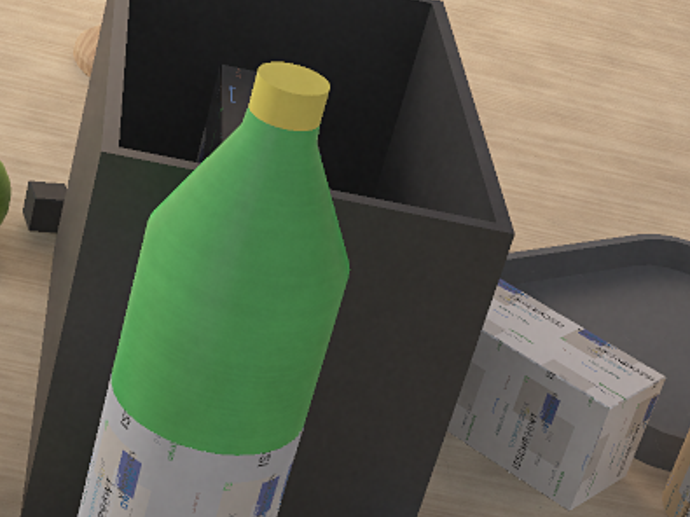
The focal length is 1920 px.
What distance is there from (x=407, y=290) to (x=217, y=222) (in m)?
0.177

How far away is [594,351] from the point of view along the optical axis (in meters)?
1.152

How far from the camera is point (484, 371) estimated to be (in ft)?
3.757

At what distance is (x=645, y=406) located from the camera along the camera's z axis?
3.756ft

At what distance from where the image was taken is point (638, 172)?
160.8 cm

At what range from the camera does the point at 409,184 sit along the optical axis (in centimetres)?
113.5

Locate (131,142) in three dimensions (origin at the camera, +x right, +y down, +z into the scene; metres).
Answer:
(-0.134, -0.073, 1.203)

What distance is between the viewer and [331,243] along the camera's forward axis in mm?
795

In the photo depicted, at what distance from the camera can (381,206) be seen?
0.908 m

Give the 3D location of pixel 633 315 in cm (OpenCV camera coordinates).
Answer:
(20.3, 4.0, 136.9)

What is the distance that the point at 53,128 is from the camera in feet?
4.586

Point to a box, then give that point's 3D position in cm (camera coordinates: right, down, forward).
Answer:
(552,400), at (12.0, 8.3, 112.0)
